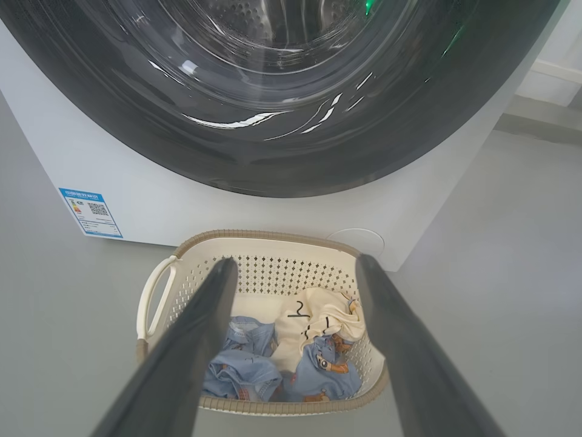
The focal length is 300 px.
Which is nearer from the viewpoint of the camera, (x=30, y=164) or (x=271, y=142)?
(x=271, y=142)

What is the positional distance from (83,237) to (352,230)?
0.466m

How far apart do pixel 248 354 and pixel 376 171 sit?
0.864 feet

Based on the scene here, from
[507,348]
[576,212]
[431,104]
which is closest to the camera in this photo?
[431,104]

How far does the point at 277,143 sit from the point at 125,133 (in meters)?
0.164

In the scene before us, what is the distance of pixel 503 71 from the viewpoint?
238 millimetres

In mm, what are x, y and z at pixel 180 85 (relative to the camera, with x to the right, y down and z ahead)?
(-114, -138, 312)

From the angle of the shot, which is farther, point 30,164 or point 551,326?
point 30,164

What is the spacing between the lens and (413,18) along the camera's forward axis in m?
0.242

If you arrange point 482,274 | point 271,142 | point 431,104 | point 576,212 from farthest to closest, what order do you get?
point 576,212 > point 482,274 > point 271,142 > point 431,104

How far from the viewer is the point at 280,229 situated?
18.43 inches

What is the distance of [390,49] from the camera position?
263 mm

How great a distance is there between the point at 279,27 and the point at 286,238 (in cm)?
26.1

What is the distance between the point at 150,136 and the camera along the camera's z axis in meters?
0.326

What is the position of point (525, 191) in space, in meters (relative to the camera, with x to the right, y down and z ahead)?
(0.650, -0.074, 0.792)

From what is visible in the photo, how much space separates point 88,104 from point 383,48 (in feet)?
0.960

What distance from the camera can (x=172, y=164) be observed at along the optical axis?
354mm

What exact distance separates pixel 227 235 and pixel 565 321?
625 mm

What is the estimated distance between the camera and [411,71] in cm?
26.2

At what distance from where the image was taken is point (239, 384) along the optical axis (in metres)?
0.344

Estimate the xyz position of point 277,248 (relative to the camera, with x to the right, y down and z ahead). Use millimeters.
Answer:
(-19, 44, 442)

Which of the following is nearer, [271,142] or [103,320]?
[271,142]

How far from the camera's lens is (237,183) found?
36.5 centimetres
